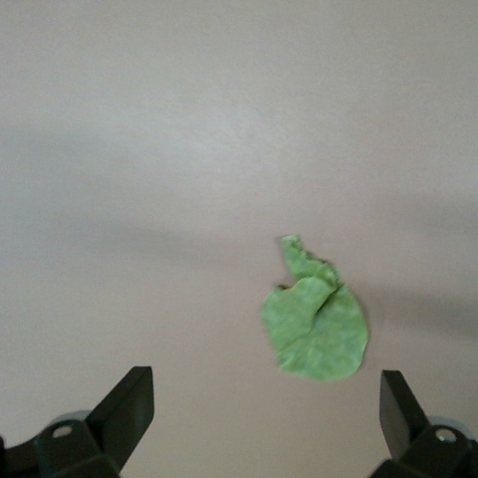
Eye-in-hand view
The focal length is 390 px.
For the next grasp on the lettuce at (314, 321), shift left or shift right? Answer: For alignment with the lettuce at (314, 321), the direction of travel is right.
